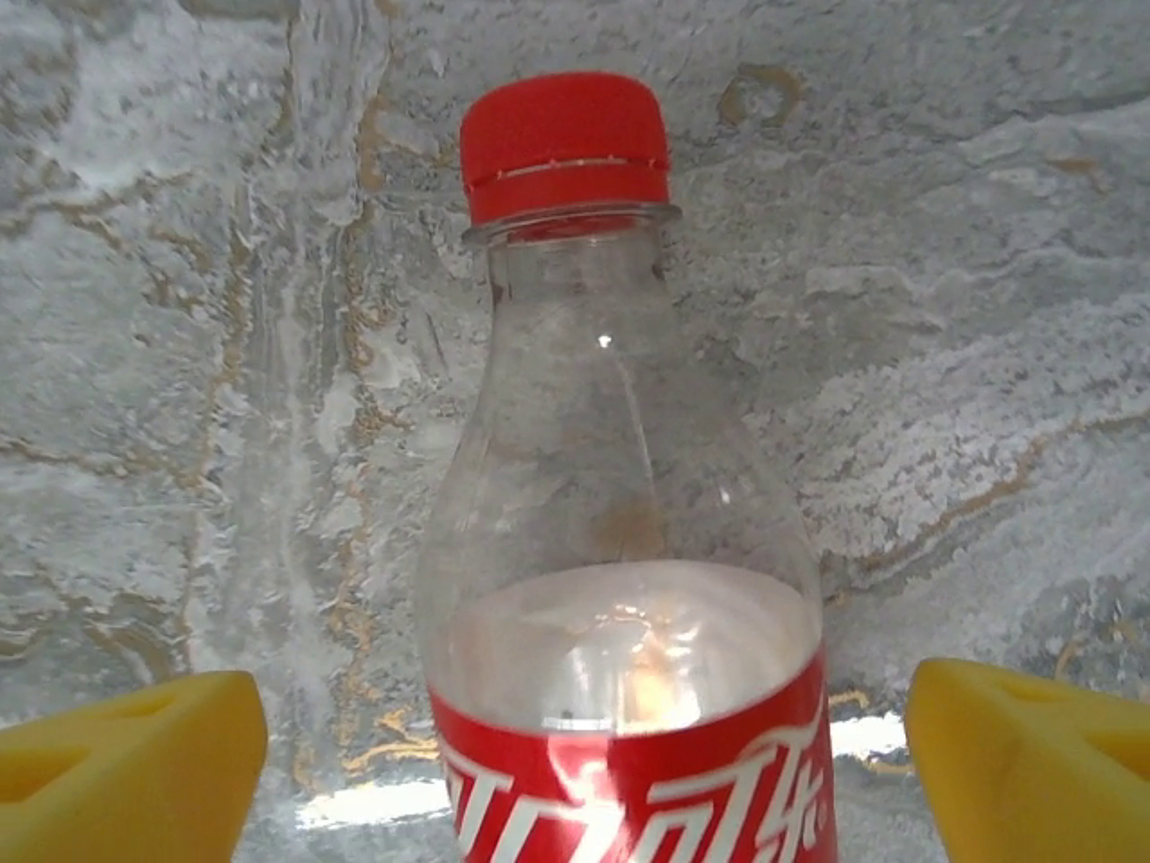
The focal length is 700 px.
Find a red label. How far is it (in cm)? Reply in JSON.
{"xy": [732, 790], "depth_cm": 8.6}
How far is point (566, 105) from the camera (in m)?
0.09
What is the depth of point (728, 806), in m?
0.09
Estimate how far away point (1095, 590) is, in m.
0.13
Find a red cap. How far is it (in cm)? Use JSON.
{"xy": [568, 139], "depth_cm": 9.0}
